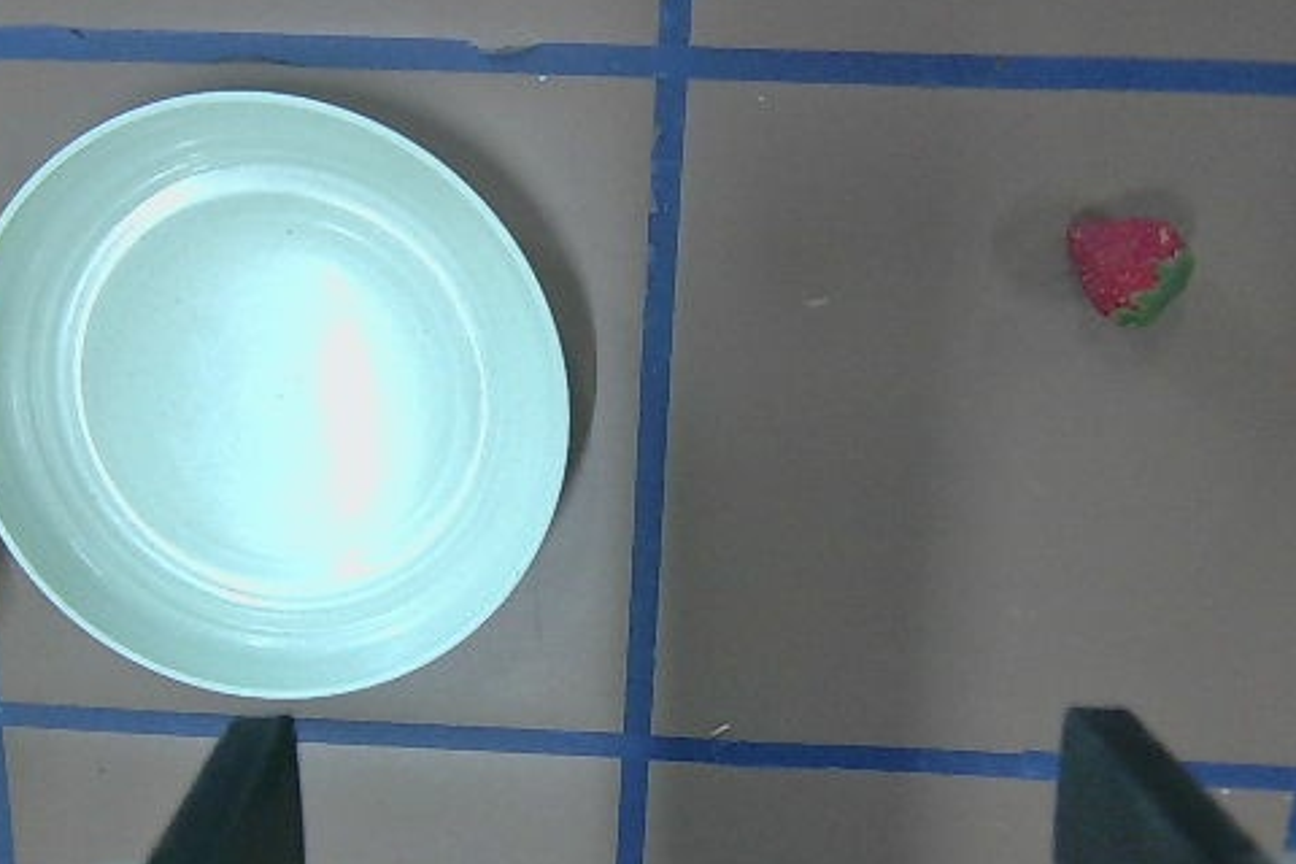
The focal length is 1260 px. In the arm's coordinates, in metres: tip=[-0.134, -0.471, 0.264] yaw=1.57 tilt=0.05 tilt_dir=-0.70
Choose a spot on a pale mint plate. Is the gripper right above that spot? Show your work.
Pale mint plate: at (260, 368)
Going straight down, the gripper lands at: (664, 358)
Offset right in the image ~ -0.132 m
Offset up in the image ~ 0.000 m
Image right, in the arm's axes = (cos(yaw), sin(yaw)) = (cos(1.57), sin(1.57)) = (0.001, 1.000)
Image up, in the arm's axes = (-sin(yaw), cos(yaw)) = (-1.000, 0.001)
Move = offset right * image right + offset up * image up = -0.132 * (0.001, 1.000) + 0.000 * (-1.000, 0.001) = (0.000, -0.132) m
New position = tip + move = (-0.134, -0.471) + (0.000, -0.132) = (-0.134, -0.603) m
Distance to move = sqrt(0.000**2 + (-0.132)**2) = 0.132 m
Lined up (within 0.02 m)? 0.132 >= 0.02, so no
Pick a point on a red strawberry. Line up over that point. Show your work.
Red strawberry: at (1132, 260)
Going straight down, the gripper lands at: (664, 358)
Offset right in the image ~ 0.138 m
Offset up in the image ~ 0.033 m
Image right, in the arm's axes = (cos(yaw), sin(yaw)) = (cos(1.57), sin(1.57)) = (0.001, 1.000)
Image up, in the arm's axes = (-sin(yaw), cos(yaw)) = (-1.000, 0.001)
Move = offset right * image right + offset up * image up = 0.138 * (0.001, 1.000) + 0.033 * (-1.000, 0.001) = (-0.033, 0.138) m
New position = tip + move = (-0.134, -0.471) + (-0.033, 0.138) = (-0.167, -0.333) m
Distance to move = sqrt((-0.033)**2 + 0.138**2) = 0.142 m
Lined up before moving (within 0.02 m)? 0.142 >= 0.02, so no
